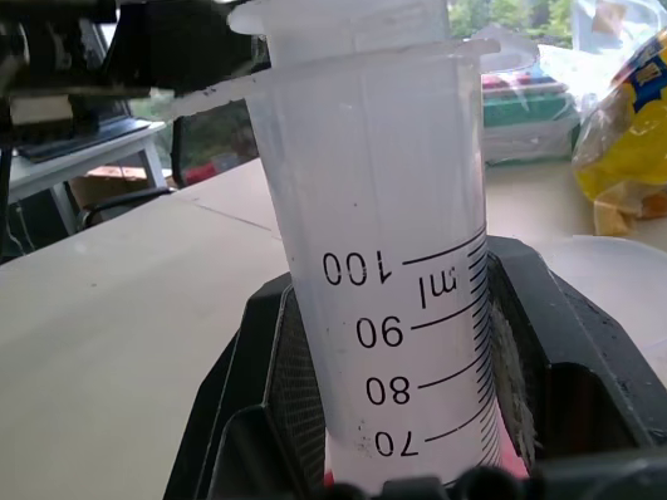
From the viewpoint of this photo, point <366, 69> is 6.3 centimetres away.
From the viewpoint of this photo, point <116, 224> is 61.3 centimetres away.
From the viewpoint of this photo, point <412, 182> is 6.7 centimetres away.
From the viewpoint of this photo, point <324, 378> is 8.2 centimetres away.
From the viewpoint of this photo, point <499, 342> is 8.0 centimetres away.
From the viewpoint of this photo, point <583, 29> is 44.3 centimetres away.
